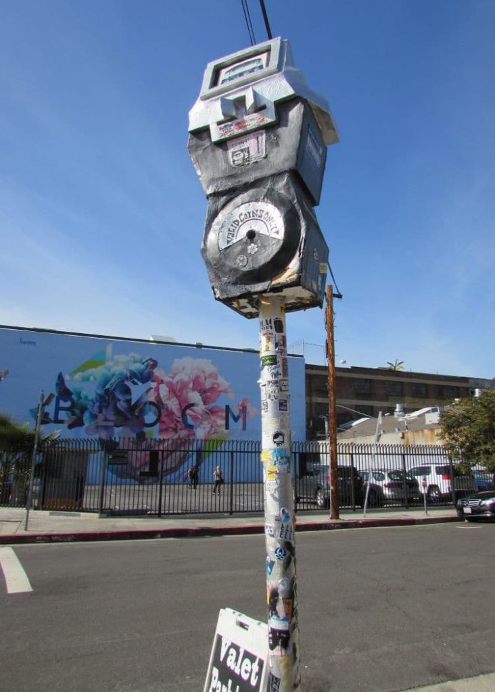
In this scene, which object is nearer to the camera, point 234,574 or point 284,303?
point 284,303

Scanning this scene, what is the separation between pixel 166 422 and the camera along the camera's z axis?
33.6 m

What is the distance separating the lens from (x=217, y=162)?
3.27 m

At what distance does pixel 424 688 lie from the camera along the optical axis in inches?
156

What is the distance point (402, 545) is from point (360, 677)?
7524mm

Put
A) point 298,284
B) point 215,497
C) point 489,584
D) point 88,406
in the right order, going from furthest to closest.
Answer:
point 88,406
point 215,497
point 489,584
point 298,284

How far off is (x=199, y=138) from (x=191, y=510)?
14.9m

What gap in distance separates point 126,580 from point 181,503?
1178 cm

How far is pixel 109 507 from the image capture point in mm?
15648

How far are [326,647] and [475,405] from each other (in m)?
16.8

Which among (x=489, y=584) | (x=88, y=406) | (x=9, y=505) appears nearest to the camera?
(x=489, y=584)

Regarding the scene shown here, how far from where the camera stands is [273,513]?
262 centimetres

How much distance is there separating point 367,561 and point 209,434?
1035 inches

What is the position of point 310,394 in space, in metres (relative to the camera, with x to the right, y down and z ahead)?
(6.60, 5.17, 53.94)

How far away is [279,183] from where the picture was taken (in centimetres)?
299

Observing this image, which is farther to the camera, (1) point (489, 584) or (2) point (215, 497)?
(2) point (215, 497)

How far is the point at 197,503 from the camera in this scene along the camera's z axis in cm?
1850

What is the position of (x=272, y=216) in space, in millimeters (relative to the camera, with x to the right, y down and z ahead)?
(141, -740, 2920)

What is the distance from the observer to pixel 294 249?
285 centimetres

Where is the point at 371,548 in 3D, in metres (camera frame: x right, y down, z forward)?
(2.55, 4.16, 10.51)

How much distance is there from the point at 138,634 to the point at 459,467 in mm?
17655

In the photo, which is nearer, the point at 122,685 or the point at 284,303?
the point at 284,303

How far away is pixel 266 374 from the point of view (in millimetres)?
2816
